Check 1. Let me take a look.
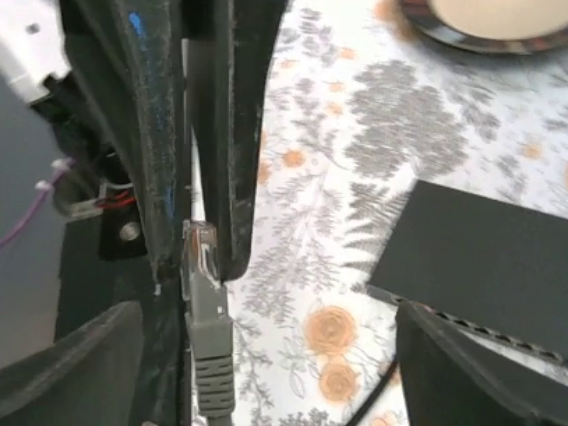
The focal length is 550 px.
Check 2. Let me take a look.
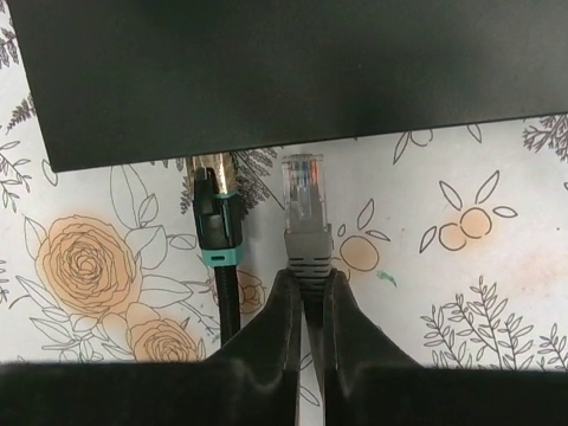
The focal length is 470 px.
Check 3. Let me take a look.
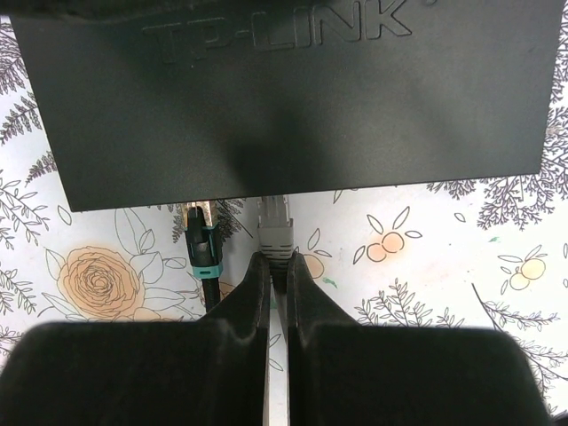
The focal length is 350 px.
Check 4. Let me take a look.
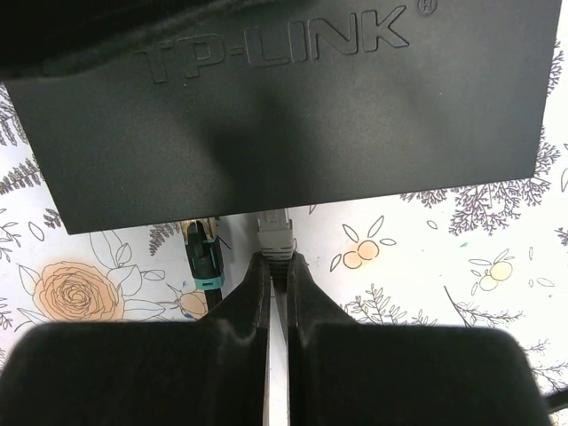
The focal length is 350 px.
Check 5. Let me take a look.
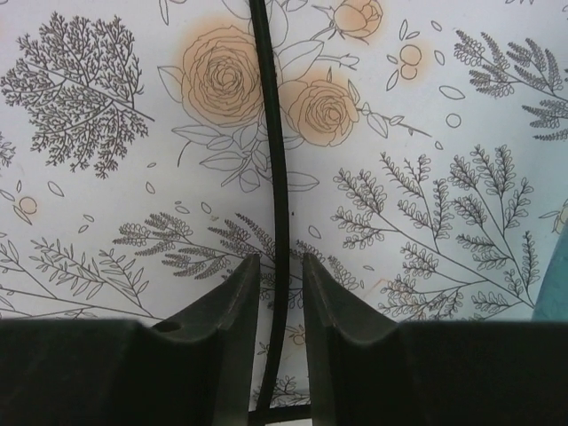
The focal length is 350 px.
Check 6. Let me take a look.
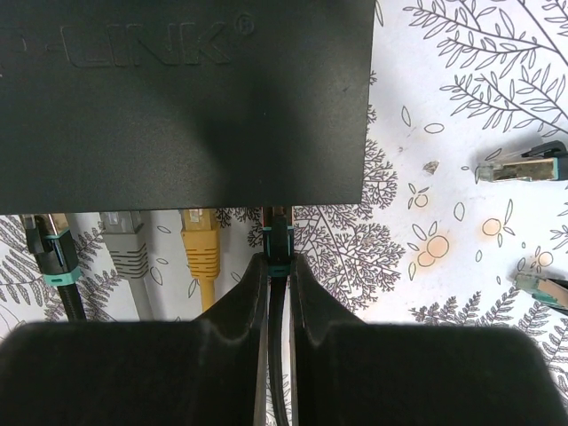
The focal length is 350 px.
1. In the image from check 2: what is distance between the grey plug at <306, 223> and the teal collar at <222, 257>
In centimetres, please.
2.8
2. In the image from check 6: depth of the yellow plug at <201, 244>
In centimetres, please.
13.1
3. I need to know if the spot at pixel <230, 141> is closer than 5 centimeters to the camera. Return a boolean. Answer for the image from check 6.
False
